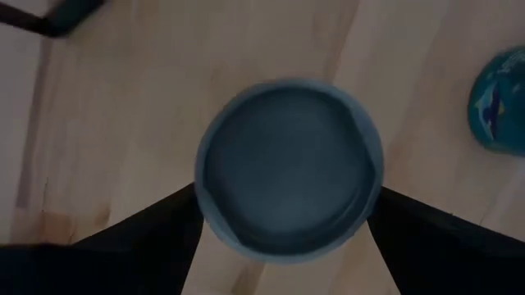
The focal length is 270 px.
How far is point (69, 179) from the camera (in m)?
0.136
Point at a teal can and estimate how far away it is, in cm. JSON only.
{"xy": [496, 103], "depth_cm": 13.6}
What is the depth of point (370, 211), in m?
0.097
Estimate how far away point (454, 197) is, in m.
0.165
